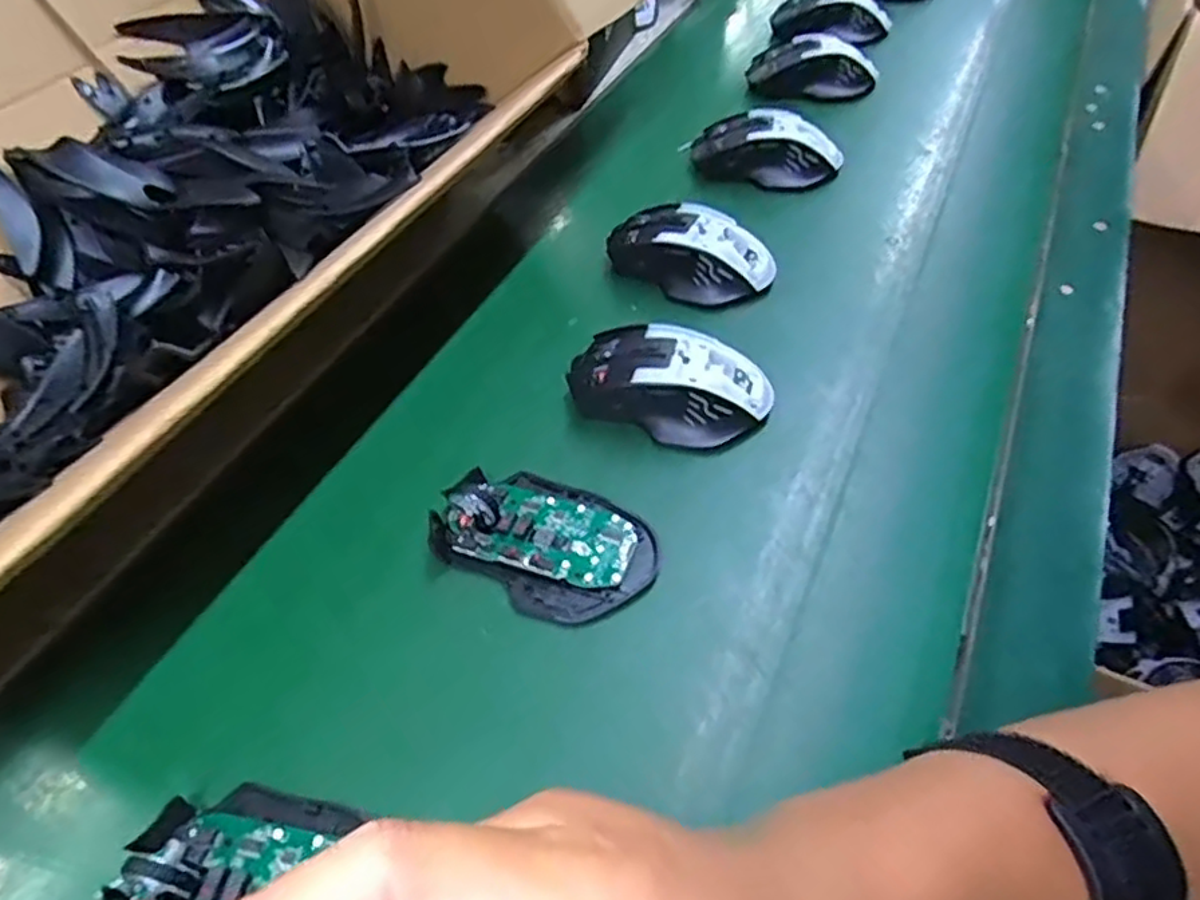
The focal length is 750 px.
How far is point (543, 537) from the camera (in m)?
0.367
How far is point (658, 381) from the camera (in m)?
0.421
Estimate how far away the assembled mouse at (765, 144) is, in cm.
62.0
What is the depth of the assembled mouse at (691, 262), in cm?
52.7
